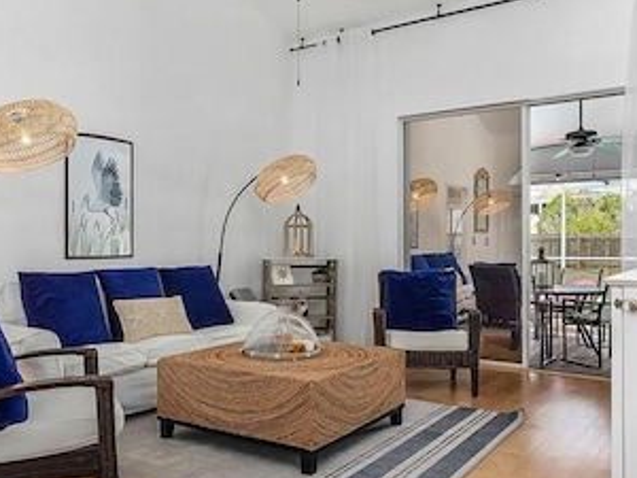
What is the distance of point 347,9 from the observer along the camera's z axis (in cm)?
611

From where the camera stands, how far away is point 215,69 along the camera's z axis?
5950mm

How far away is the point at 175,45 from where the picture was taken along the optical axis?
555 centimetres

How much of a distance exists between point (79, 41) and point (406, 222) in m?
3.30

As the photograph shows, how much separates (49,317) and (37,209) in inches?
34.4

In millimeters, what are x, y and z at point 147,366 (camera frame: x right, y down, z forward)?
(-1114, 825, 4172)

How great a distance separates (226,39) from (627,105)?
3469 mm

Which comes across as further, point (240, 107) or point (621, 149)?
point (240, 107)

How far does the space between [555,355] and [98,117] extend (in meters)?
4.48

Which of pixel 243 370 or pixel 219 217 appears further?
pixel 219 217

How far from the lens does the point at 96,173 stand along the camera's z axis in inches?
192

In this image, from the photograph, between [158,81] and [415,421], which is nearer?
[415,421]

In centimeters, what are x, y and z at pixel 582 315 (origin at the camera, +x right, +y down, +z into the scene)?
(237, 69, 597)

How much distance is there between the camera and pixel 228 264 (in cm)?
610

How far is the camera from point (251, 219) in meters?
6.36

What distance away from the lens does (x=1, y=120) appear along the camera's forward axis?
11.6 ft

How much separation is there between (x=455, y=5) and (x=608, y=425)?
3.74 m

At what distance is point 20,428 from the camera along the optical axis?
238 cm

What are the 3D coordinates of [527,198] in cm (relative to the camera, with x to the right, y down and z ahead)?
(179, -35, 569)

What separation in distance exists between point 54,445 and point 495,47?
15.6 feet

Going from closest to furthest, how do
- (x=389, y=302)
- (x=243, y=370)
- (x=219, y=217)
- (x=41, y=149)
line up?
(x=243, y=370) → (x=41, y=149) → (x=389, y=302) → (x=219, y=217)

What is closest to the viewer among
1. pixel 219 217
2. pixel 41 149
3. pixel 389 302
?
pixel 41 149

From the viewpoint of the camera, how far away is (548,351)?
6.09m
